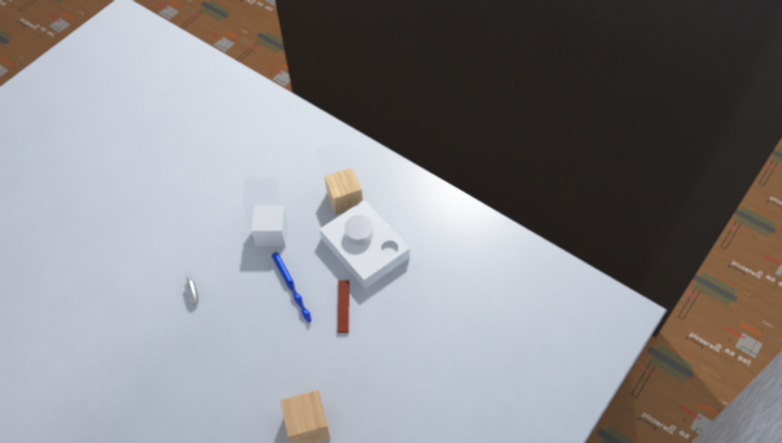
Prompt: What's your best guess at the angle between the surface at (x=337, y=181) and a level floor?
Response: 0°

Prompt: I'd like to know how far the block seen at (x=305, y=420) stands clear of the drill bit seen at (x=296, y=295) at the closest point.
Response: 109 mm

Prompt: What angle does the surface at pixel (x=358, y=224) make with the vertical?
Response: 90°

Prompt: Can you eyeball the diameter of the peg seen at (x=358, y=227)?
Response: 39 mm

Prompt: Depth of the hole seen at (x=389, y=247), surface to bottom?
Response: 8 mm

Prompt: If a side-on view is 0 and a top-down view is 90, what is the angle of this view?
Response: 57°

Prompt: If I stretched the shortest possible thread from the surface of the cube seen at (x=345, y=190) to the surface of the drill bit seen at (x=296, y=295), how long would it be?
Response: 99 mm

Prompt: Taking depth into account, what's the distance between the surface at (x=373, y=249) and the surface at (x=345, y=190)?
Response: 95 mm

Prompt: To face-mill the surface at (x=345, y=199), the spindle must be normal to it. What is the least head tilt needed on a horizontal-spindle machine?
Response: 1°

